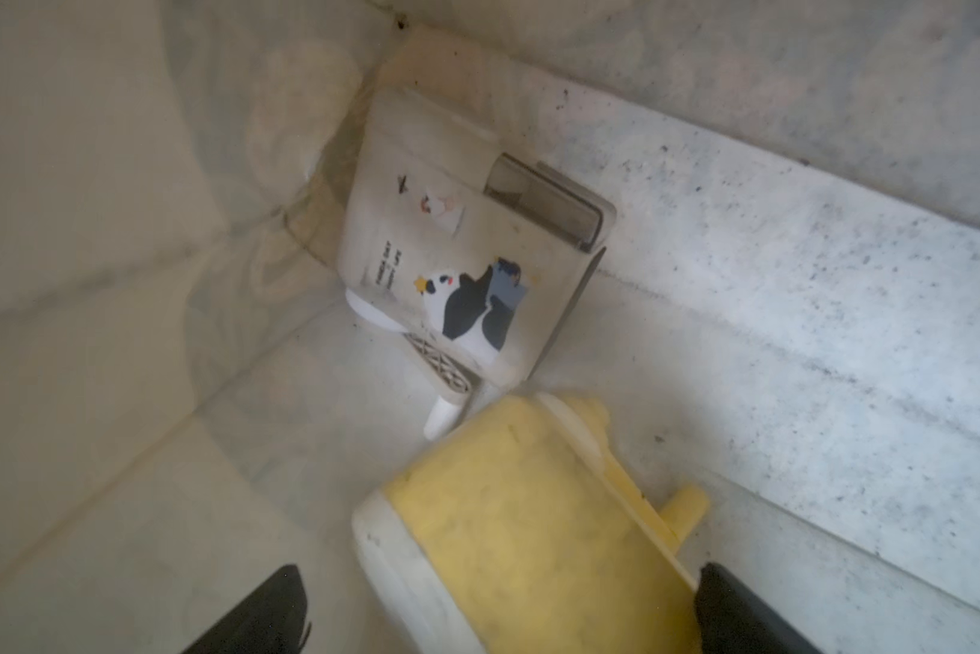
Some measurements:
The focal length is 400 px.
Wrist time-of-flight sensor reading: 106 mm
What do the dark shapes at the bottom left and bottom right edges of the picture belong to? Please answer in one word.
Gripper
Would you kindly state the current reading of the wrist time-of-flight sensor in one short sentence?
The wrist time-of-flight sensor reads 106 mm.
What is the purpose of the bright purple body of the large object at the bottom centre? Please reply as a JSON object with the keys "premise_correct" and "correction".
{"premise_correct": false, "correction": "The body of the large object at the bottom centre is yellow, not purple, and its purpose cannot be determined with certainty."}
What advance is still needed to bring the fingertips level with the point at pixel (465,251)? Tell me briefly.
Something like 6.5 centimetres.
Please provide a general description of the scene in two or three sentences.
The photograph looks into a pale, speckled corner where several plastic objects are resting. A white item decorated with cartoon figures and fitted with a clear plastic part lies beyond a yellow and white object. A smaller white piece with a lattice pattern is visible between them.
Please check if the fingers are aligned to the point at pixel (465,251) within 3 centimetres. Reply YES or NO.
NO
